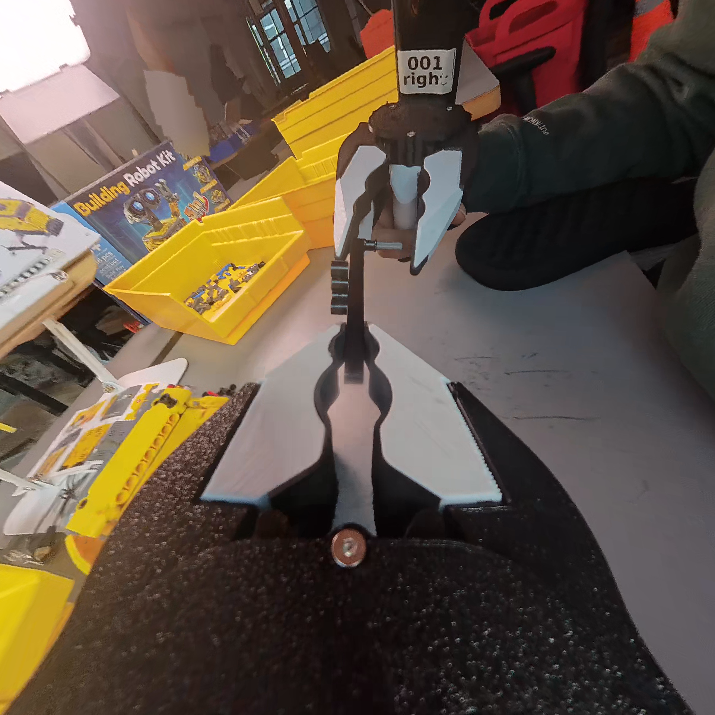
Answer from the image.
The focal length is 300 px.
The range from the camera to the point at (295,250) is 17.3 inches.
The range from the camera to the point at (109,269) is 21.2 inches.
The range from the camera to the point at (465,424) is 3.2 inches.
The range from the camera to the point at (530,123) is 10.3 inches.
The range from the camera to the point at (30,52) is 18.3 inches.
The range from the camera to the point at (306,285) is 17.5 inches.
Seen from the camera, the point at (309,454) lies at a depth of 2.9 inches.
